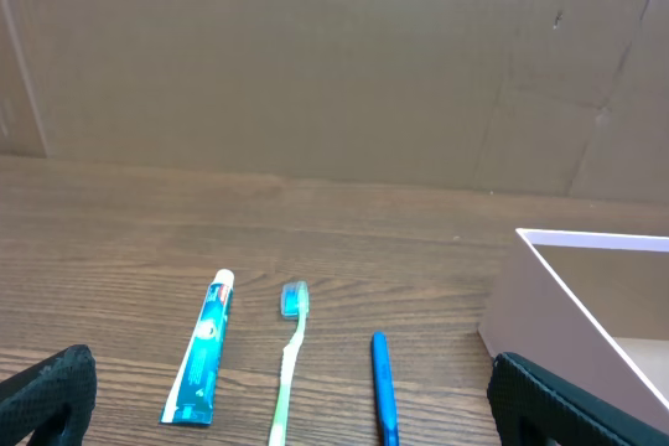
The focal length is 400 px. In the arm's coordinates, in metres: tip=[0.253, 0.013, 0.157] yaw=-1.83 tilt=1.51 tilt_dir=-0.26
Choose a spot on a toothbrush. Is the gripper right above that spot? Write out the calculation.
Toothbrush: pixel (296, 290)
Spot straight below the gripper: below the image
Error right in the image: about 0.011 m
Error up in the image: about 0.233 m
Image right, in the arm's axes = (cos(yaw), sin(yaw)) = (cos(-1.83), sin(-1.83)) = (-0.256, -0.967)
Image up, in the arm's axes = (-sin(yaw), cos(yaw)) = (0.967, -0.256)
Move = error right * image right + error up * image up = 0.011 * (-0.256, -0.967) + 0.233 * (0.967, -0.256) = (0.222, -0.070) m
New position = tip + move = (0.253, 0.013) + (0.222, -0.070) = (0.475, -0.057) m
Length of the move = sqrt(0.222^2 + (-0.070)^2) = 0.233 m
Lined up (within 0.02 m)? 0.233 >= 0.02, so no
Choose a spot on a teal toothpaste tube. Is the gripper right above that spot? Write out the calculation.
Teal toothpaste tube: pixel (191, 397)
Spot straight below the gripper: below the image
Error right in the image: about -0.059 m
Error up in the image: about 0.110 m
Image right, in the arm's axes = (cos(yaw), sin(yaw)) = (cos(-1.83), sin(-1.83)) = (-0.256, -0.967)
Image up, in the arm's axes = (-sin(yaw), cos(yaw)) = (0.967, -0.256)
Move = error right * image right + error up * image up = -0.059 * (-0.256, -0.967) + 0.110 * (0.967, -0.256) = (0.121, 0.029) m
New position = tip + move = (0.253, 0.013) + (0.121, 0.029) = (0.374, 0.042) m
Length of the move = sqrt(0.121^2 + 0.029^2) = 0.124 m
Lined up (within 0.02 m)? 0.124 >= 0.02, so no
